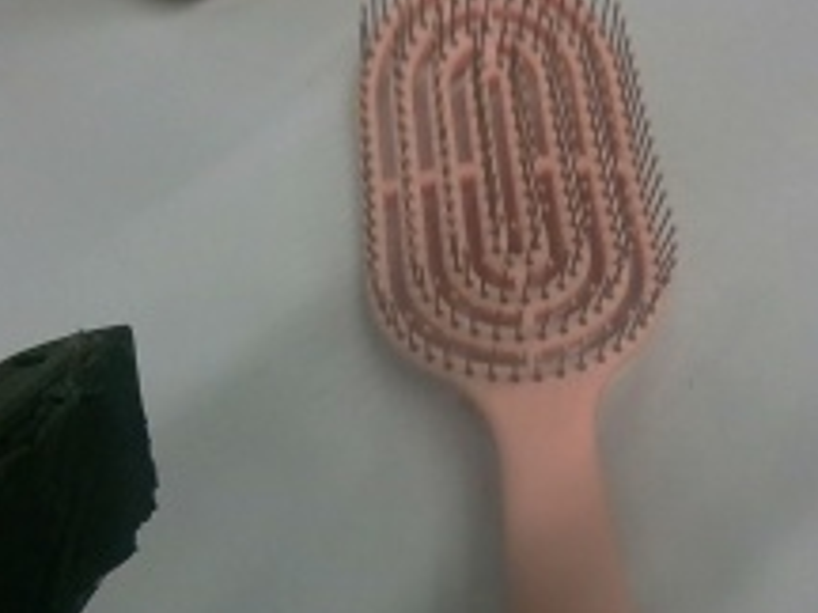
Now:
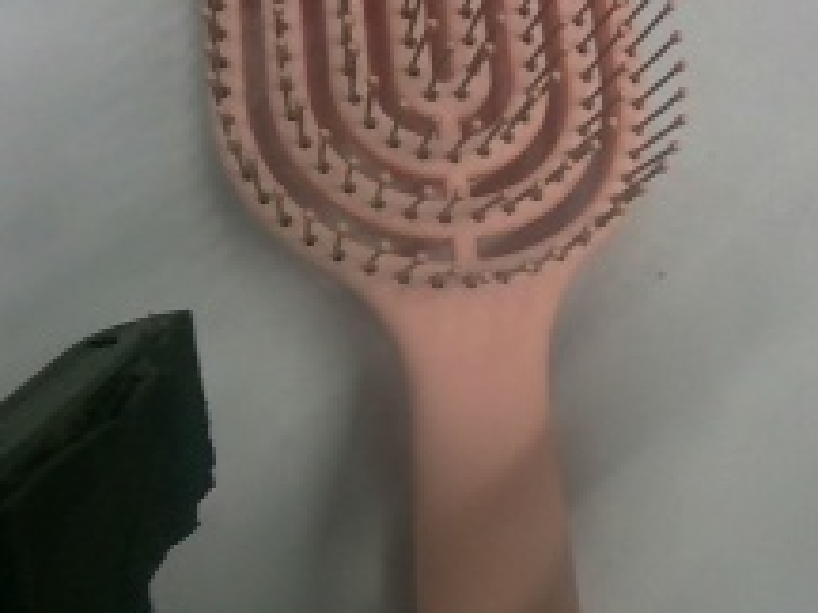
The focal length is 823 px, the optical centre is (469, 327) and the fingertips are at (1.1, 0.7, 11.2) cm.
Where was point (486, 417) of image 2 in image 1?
[552, 471]
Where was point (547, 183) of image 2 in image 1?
[590, 312]
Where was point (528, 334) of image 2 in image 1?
[580, 412]
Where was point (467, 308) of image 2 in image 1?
[536, 394]
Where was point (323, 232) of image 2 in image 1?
[439, 353]
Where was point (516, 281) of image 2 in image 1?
[570, 376]
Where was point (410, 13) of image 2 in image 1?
[495, 215]
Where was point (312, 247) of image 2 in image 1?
[432, 363]
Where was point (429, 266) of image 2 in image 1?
[509, 369]
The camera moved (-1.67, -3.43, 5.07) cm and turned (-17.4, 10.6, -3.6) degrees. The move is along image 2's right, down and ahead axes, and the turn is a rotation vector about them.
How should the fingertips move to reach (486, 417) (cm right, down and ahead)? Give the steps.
Match in image 1: (552, 471)
Lens distortion: small
Without the rotation = (552, 471) rotated by (17.4, -10.6, 3.6) degrees = (397, 219)
Disparity in y = 219 - 417 = -198 px
Pixels from centre = 219 - 327 = -108 px
Depth = (focal length * move down - pixels from centre * move ahead) / disparity = (823 * (-3.43) - (-108) * 5.07) / (-198) = (-2822.89 - (-547.56)) / (-198) = -2275.33 / (-198) = 11.5 cm
Right of the camera = (x - centre x) * depth / focal length = (486 - 469) * 11.5 / 823 = 0.2 cm
Down from the camera = (y - centre y) * depth / focal length = (417 - 327) * 11.5 / 823 = 1.3 cm
Offset = (right, down, depth) - fingertips = (0.2, 1.3, 11.5) - (1.1, 0.7, 11.2) = (-0.9, 0.6, 0.3) cm
If I closed now, would that point be between the fingertips? yes
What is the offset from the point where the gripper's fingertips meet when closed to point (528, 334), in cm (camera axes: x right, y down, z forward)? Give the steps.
Match in image 1: (580, 412)
Lens distortion: small
Without the rotation = (580, 412) rotated by (17.4, -10.6, 3.6) degrees = (429, 161)
Disparity in y = 161 - 334 = -173 px
Pixels from centre = 161 - 327 = -166 px
Depth = (focal length * move down - pixels from centre * move ahead) / disparity = (823 * (-3.43) - (-166) * 5.07) / (-173) = (-2822.89 - (-841.62)) / (-173) = -1981.27 / (-173) = 11.5 cm
Right of the camera = (x - centre x) * depth / focal length = (528 - 469) * 11.5 / 823 = 0.8 cm
Down from the camera = (y - centre y) * depth / focal length = (334 - 327) * 11.5 / 823 = 0.1 cm
Offset = (right, down, depth) - fingertips = (0.8, 0.1, 11.5) - (1.1, 0.7, 11.2) = (-0.3, -0.6, 0.3) cm
If I closed now, would that point be between the fingertips? yes
